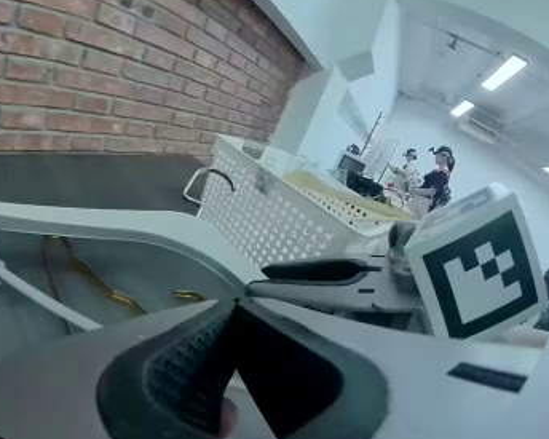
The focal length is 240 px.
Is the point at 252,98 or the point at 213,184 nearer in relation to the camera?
the point at 213,184

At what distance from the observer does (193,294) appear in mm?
370

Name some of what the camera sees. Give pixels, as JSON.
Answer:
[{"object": "thin gold wire hanger", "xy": [90, 281]}]

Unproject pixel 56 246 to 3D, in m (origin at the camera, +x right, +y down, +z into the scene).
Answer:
(-0.334, 0.056, 0.289)

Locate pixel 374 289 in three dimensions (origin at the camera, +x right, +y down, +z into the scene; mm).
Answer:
(67, 48, 160)

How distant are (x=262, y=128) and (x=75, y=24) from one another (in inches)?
43.01

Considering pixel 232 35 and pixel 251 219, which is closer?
pixel 251 219

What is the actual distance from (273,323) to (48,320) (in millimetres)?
303

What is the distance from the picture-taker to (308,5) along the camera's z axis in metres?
0.817

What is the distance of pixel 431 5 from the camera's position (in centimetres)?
104.8

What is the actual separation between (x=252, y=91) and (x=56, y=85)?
2.864 ft

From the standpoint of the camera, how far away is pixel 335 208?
57.4 centimetres

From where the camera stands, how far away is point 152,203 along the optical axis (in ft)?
1.722

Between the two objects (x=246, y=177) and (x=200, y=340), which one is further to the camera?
(x=246, y=177)

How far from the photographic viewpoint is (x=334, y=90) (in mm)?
1439

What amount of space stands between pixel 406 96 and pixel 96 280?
6.032 m

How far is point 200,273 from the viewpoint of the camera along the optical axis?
0.421 m

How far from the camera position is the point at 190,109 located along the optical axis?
0.811 metres
